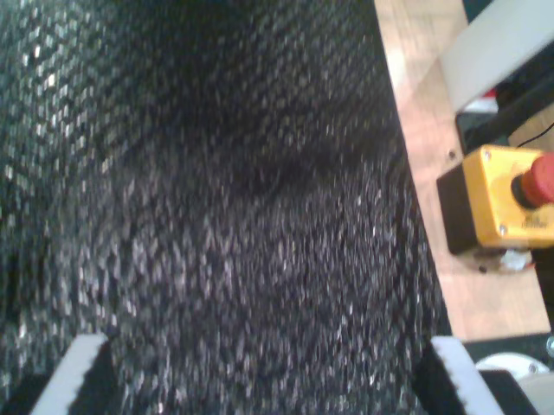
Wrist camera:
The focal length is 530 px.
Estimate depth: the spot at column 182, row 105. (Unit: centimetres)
30.0 cm
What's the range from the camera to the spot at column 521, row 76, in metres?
0.456 m
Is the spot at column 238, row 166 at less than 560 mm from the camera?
yes
